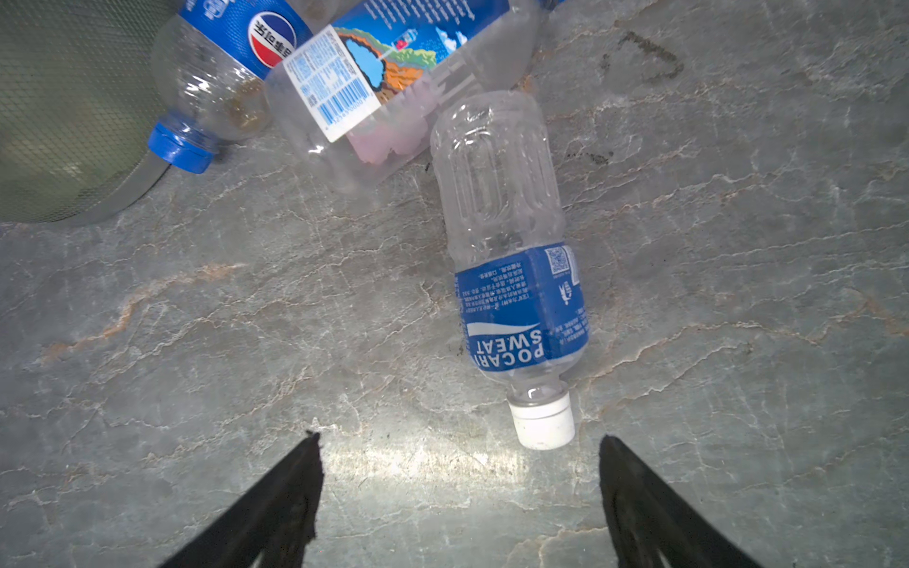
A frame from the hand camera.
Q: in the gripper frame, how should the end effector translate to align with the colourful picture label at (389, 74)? 30 millimetres left and 98 millimetres up, roughly.
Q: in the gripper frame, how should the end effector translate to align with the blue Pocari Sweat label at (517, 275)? 27 millimetres right and 23 millimetres up, roughly.
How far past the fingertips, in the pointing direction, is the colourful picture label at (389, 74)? That'd be 108 millimetres.
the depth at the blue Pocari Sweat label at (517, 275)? It's roughly 140 millimetres from the lens.
